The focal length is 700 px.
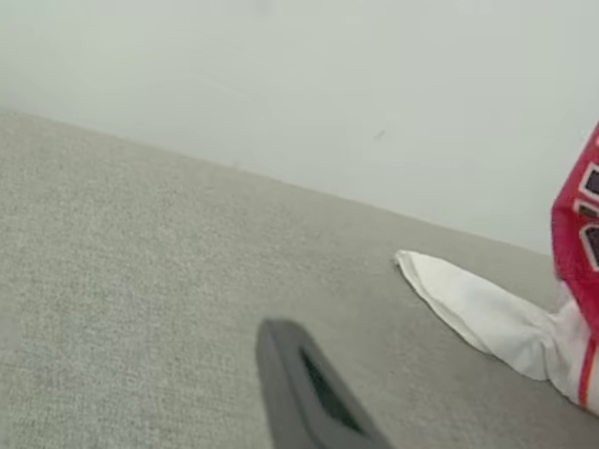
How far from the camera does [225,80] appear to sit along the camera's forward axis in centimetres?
61.3

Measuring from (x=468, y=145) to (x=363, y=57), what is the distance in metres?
0.14

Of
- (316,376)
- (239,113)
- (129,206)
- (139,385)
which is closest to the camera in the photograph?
(316,376)

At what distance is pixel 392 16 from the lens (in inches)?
24.57

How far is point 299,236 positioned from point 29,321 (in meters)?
0.17

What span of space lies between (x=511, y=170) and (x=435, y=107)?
4.24 inches

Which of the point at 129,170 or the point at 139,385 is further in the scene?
the point at 129,170

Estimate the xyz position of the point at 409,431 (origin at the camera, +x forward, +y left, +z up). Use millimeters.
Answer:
(269, -37, -74)

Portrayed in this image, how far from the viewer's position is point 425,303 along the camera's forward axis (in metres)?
0.36

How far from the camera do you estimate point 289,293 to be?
31.4 centimetres

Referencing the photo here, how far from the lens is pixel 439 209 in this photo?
0.73m

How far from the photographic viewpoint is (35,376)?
0.21 meters

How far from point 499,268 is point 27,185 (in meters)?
0.28

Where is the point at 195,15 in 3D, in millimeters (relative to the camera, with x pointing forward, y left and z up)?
(577, 84, 172)

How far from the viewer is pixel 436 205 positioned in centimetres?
73.0

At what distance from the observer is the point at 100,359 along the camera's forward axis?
0.23 metres

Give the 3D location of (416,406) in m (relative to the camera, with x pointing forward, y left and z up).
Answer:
(0.283, -0.042, -0.068)

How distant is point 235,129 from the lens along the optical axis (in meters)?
0.64

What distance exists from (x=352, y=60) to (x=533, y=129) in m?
0.19

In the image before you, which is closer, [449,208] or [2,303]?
[2,303]

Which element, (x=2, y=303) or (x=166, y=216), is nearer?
(x=2, y=303)

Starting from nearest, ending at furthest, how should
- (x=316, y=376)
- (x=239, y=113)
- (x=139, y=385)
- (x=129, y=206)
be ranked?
(x=316, y=376)
(x=139, y=385)
(x=129, y=206)
(x=239, y=113)

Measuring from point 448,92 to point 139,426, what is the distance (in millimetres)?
522
